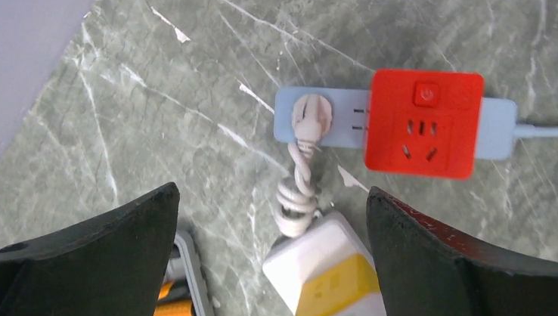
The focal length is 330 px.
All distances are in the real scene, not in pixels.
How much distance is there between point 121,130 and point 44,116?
0.288 feet

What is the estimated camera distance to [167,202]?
0.132m

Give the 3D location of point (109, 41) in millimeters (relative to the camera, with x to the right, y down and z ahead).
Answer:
(-160, -110, 308)

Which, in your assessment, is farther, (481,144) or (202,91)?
(202,91)

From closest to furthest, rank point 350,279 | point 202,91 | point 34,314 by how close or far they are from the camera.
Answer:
1. point 34,314
2. point 350,279
3. point 202,91

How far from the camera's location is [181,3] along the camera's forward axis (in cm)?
28.9

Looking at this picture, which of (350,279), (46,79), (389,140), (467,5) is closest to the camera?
(389,140)

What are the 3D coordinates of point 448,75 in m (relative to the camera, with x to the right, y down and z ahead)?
(0.093, -0.045, 0.174)

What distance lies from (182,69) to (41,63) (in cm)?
14.0

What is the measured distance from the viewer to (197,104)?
11.72 inches

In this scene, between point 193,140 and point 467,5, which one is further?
point 193,140

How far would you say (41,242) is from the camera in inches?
3.18

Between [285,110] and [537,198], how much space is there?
21.1 cm

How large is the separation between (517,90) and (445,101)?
11.6cm

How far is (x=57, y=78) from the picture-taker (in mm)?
324

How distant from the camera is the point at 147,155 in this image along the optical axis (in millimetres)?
314

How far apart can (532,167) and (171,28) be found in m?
0.325

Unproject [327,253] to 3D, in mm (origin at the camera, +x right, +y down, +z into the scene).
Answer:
(39, 76, 259)

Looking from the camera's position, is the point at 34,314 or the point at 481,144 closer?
the point at 34,314

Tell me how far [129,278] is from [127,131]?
243mm

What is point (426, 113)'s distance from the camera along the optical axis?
0.180 m

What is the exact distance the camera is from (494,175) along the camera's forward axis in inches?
10.06

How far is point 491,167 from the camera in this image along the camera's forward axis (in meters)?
0.255
